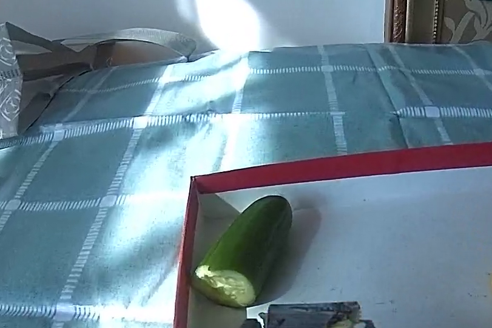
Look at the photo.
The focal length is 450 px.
### Splitting the image down the middle and listing items per half, on which half's list, right or left, does the red-rimmed white tray @ x=384, y=164 not appear?
left

### Would turning the camera right swing it away from or toward the red-rimmed white tray @ x=384, y=164?
toward

